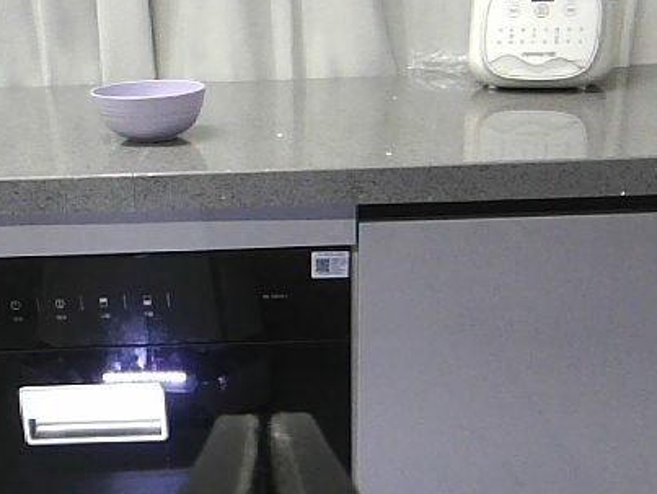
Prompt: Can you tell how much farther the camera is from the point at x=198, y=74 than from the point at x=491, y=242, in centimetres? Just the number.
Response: 55.4

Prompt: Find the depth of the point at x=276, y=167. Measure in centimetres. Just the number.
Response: 82.2

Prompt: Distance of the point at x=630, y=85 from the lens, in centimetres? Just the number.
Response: 122.9

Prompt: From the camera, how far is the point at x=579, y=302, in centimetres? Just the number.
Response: 88.8

